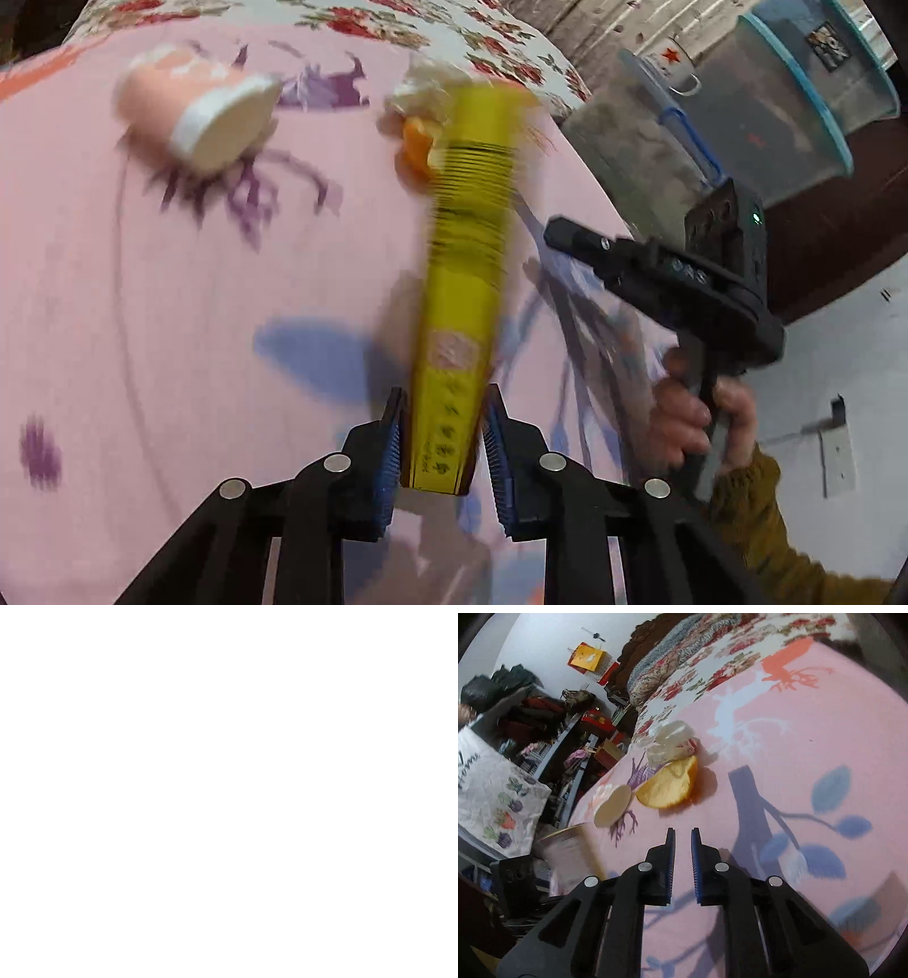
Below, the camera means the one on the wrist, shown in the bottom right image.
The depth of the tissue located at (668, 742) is 17.3 centimetres.
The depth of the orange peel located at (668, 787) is 16.2 centimetres.
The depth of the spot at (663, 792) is 16.3 centimetres.
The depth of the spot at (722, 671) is 49.3 centimetres.
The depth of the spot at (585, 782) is 148.9 centimetres.
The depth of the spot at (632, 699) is 119.4 centimetres.
